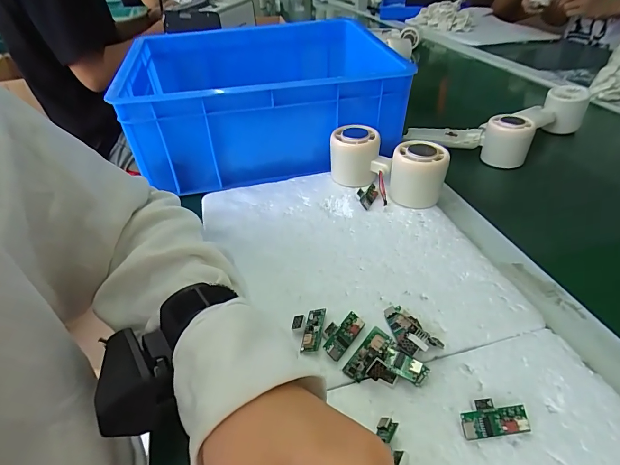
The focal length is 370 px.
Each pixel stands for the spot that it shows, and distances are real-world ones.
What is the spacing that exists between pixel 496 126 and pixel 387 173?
180 millimetres

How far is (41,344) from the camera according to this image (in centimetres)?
19.2

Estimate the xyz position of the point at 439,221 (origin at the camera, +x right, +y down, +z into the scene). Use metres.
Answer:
(0.131, -0.011, 0.372)

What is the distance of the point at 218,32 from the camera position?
0.558m

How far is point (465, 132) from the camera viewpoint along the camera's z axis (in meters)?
0.504

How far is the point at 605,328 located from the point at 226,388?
11.21 inches

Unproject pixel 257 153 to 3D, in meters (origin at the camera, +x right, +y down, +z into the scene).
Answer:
(-0.065, -0.098, 0.454)

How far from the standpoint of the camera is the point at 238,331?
7.47 inches

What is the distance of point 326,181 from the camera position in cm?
44.5

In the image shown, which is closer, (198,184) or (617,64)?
(198,184)

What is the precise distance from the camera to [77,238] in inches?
9.59

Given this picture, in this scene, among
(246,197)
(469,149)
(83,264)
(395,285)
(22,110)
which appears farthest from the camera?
(469,149)

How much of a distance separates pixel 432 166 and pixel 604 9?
0.918 meters

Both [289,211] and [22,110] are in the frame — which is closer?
[22,110]

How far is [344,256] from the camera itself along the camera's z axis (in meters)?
0.339

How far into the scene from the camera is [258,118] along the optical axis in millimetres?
411

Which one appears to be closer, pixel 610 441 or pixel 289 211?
pixel 610 441

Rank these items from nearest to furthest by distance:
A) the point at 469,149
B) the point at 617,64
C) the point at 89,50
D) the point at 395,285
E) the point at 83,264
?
the point at 83,264 < the point at 395,285 < the point at 469,149 < the point at 617,64 < the point at 89,50

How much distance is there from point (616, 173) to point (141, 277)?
664mm

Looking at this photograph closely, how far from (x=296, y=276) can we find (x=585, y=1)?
1.045 m

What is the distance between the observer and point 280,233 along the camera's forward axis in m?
0.376

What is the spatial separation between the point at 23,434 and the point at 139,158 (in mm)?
285

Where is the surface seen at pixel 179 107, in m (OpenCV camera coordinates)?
(-0.138, -0.132, 0.389)
